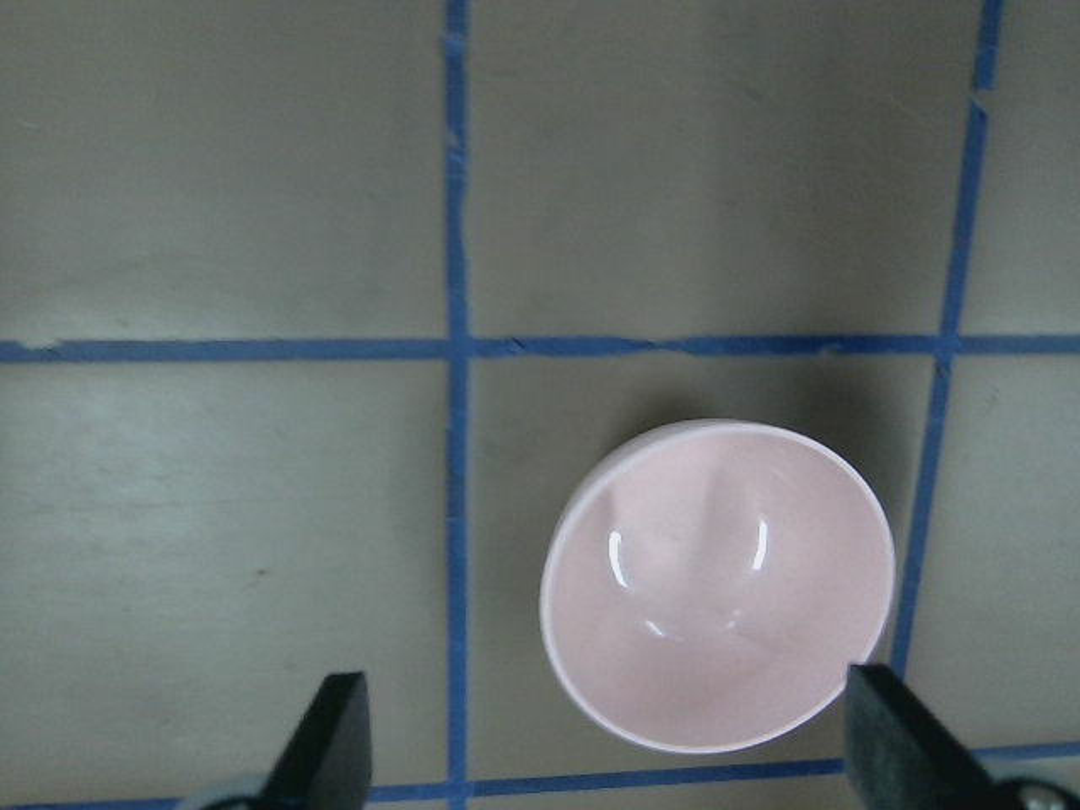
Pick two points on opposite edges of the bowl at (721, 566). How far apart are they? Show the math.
True size: about 15.1 cm
Edges: (549, 554), (885, 621)
Apparent size = sqrt((885 - 549)^2 + (621 - 554)^2) = 343 px
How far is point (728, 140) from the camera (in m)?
0.35
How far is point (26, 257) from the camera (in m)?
0.33
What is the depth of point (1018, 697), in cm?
43.2
